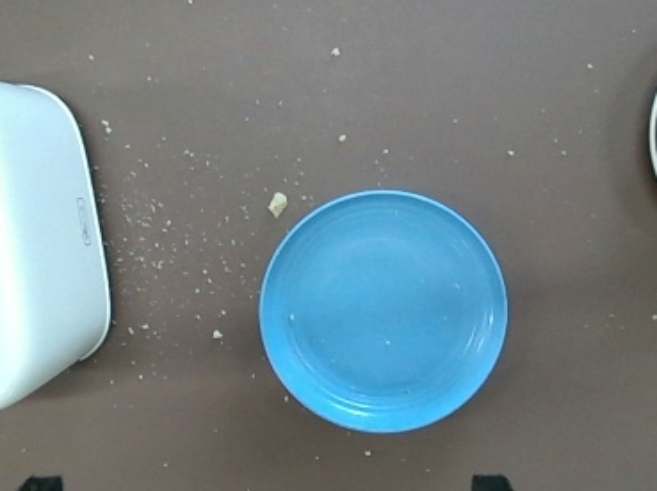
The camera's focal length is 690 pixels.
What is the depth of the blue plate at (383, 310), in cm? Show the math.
Real size ≈ 19.9 cm
Edge pixels: (259, 312), (508, 312)
Size in pixels = 508 - 259 = 249 px
Depth = focal length * real size / size in pixels = 690 * 19.9 / 249 = 55.1 cm
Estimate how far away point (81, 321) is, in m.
0.513
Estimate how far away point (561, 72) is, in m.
0.551
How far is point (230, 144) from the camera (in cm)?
56.8
